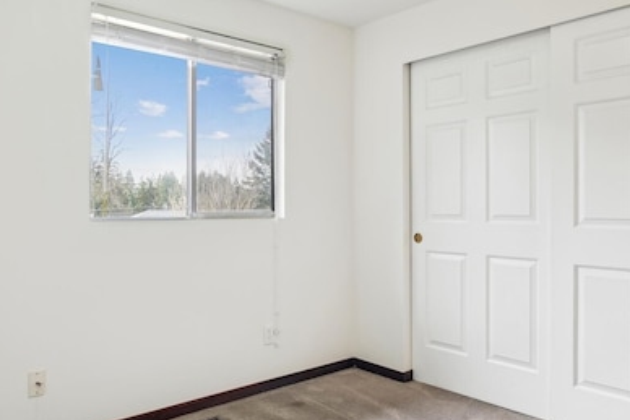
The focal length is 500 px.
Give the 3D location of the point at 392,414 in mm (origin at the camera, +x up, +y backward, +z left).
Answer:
(-1148, -2833, -423)

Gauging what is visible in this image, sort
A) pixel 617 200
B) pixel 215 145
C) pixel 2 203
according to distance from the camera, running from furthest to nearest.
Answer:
pixel 215 145
pixel 617 200
pixel 2 203

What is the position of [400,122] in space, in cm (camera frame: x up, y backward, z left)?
(58, -344, -55)

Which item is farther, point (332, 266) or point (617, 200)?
point (332, 266)

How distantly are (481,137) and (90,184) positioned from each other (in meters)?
2.23

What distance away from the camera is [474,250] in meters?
3.15

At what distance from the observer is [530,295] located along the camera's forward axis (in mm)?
2920

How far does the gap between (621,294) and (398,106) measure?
1689 mm

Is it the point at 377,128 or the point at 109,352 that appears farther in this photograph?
the point at 377,128

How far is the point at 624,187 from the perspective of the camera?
2528 millimetres

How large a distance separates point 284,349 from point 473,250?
1338 mm

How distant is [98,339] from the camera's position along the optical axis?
8.00 ft

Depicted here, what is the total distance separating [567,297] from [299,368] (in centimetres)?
166

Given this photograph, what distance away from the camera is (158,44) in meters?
2.68

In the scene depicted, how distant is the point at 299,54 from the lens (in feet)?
11.1

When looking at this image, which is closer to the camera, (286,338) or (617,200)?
(617,200)

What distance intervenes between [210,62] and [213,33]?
0.55 ft

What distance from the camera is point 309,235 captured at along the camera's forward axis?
3436 millimetres

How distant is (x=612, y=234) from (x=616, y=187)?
0.74 feet

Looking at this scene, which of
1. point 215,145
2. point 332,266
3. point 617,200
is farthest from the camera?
point 332,266

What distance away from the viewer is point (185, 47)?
2.80m

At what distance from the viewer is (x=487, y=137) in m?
3.10

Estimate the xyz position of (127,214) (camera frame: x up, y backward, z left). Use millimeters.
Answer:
(-27, -2599, 1000)
